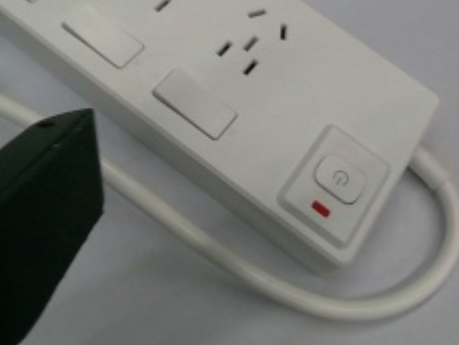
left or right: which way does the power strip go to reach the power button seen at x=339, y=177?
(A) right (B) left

(A)

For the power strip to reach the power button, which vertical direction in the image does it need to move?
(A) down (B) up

(A)

